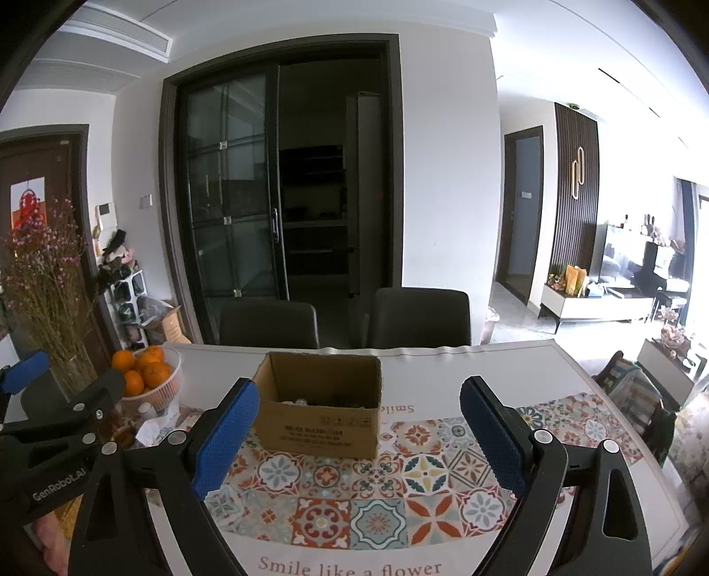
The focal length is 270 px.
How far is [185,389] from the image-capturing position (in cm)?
63.5

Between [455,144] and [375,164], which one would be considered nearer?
[455,144]

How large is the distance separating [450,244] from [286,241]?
2401mm

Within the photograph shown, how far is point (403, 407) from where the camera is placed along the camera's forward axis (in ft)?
1.979

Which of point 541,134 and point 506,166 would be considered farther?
point 506,166

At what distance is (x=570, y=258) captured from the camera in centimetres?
225.7

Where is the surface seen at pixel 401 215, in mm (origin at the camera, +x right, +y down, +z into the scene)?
(240, -505, 1465)

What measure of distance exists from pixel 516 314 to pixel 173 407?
3090 millimetres

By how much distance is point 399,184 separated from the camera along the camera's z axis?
1397 mm

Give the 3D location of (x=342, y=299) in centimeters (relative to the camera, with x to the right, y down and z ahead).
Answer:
(-16.8, -5.8, 291.8)

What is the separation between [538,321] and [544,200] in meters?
1.306

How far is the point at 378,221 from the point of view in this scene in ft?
5.575

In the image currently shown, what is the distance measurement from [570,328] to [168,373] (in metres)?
3.189

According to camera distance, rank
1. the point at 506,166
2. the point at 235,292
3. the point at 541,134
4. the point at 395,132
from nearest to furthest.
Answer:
the point at 395,132 < the point at 235,292 < the point at 541,134 < the point at 506,166

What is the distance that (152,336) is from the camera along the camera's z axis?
160.0 cm

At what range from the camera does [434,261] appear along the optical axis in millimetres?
1574

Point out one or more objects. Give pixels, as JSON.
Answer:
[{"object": "open brown cardboard box", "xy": [321, 406]}]

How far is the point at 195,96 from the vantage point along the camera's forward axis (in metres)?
1.195
